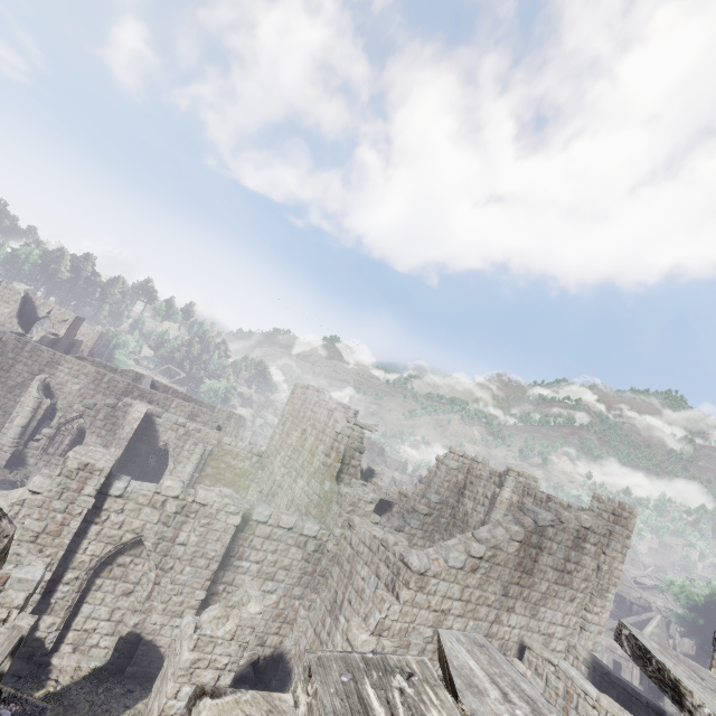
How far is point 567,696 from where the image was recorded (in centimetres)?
1106

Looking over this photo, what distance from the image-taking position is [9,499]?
10898 millimetres

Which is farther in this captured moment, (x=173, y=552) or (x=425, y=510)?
(x=425, y=510)

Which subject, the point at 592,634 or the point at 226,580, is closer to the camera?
the point at 226,580

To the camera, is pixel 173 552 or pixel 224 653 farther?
pixel 173 552

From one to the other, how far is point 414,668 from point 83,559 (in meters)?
14.6

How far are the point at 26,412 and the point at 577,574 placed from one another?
98.5 feet

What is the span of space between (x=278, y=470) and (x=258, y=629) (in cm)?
1064

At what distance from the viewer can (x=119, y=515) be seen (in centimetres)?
1191

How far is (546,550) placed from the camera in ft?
44.7

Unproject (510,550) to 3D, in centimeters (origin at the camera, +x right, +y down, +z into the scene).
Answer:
(547, 691, 1281)

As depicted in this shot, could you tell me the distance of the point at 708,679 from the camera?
7.72 ft

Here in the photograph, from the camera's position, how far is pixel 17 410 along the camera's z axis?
21.4m

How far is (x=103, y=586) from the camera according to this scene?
471 inches

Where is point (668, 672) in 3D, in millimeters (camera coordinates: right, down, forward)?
(1927, 1955, 2223)

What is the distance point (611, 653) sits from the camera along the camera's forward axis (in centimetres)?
2948

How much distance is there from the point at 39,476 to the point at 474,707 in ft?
47.3

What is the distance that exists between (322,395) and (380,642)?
15.4m

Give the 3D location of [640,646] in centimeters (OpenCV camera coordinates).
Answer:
(200, 204, 253)

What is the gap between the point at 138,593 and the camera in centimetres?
1238

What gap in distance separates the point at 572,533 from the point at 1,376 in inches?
1356

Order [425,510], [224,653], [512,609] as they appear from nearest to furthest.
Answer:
[224,653] < [512,609] < [425,510]

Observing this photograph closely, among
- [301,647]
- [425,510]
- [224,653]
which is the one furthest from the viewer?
[425,510]
